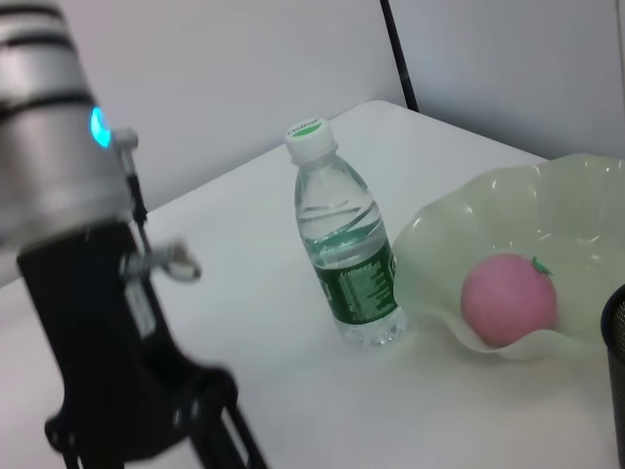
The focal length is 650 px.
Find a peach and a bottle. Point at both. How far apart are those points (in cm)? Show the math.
Peach: at (509, 299), depth ≈ 42.2 cm
Bottle: at (349, 253), depth ≈ 45.4 cm
Difference across the image ≈ 10.6 cm
Depth difference = 45.4 - 42.2 = 3.2 cm
Straight-line distance = √(difference across the image² + depth difference²) = √(10.6² + 3.2²) = 11.1 cm
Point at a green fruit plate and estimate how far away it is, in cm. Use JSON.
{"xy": [575, 199], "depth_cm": 51.9}
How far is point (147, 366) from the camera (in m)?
0.288
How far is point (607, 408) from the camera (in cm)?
39.5
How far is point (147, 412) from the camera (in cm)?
28.5
